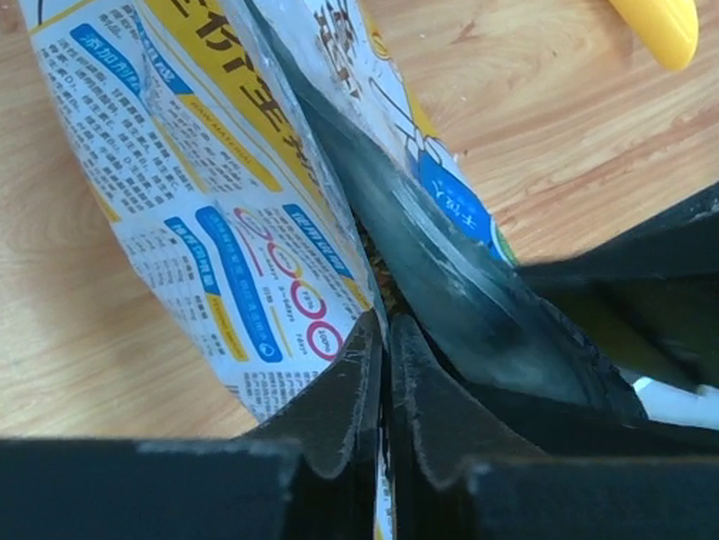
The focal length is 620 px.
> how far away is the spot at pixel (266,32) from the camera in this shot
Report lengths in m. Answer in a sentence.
The distance between the lens and the spot at pixel (266,32) is 0.124 m.
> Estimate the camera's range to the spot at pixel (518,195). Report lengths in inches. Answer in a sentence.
The estimated depth of the spot at pixel (518,195) from the camera is 18.8 in.
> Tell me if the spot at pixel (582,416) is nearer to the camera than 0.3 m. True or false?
true
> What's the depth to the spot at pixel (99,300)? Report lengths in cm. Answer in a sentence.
Seen from the camera, the spot at pixel (99,300) lies at a depth of 36.4 cm.
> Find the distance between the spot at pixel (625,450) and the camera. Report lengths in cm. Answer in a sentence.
Relative to the camera, the spot at pixel (625,450) sits at a depth of 10.1 cm.
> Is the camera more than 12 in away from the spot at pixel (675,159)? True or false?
true
